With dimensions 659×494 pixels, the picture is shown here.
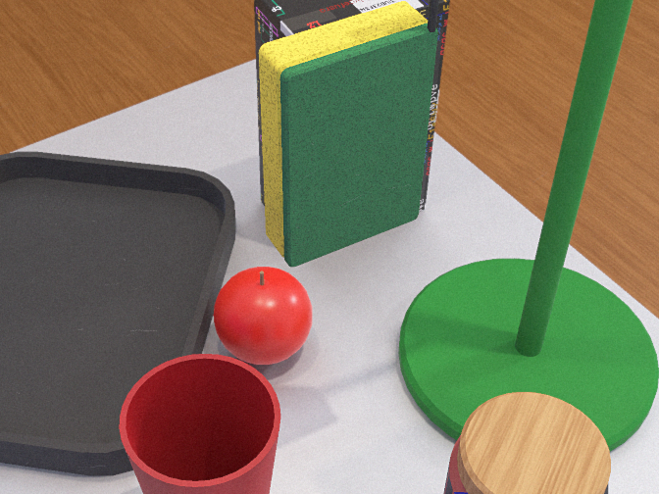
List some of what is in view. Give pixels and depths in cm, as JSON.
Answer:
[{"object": "sponge", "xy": [345, 129], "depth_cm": 44.0}, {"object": "tray", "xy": [44, 309], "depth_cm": 67.3}]

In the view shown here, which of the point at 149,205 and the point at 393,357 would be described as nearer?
the point at 393,357

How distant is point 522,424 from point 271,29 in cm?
29.8

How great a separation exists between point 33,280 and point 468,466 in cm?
36.9

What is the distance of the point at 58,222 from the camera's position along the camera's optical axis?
73.1 cm

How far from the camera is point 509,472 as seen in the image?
43.0cm

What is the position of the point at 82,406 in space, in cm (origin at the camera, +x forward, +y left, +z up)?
(62.0, 14.8, -9.6)

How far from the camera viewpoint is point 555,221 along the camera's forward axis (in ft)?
1.841

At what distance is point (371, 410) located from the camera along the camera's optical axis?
0.627 m

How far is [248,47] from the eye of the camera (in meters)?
2.340

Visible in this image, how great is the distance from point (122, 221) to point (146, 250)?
0.036 metres

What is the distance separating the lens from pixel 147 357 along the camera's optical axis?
647 mm

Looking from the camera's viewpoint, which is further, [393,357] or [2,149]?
[2,149]

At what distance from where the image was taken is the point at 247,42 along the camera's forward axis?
235.4 centimetres

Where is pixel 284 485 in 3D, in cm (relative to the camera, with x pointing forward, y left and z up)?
(58.9, 2.5, -13.5)

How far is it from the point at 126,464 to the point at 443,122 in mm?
1660

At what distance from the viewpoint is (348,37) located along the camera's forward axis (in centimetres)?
42.3

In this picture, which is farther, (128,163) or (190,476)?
(128,163)
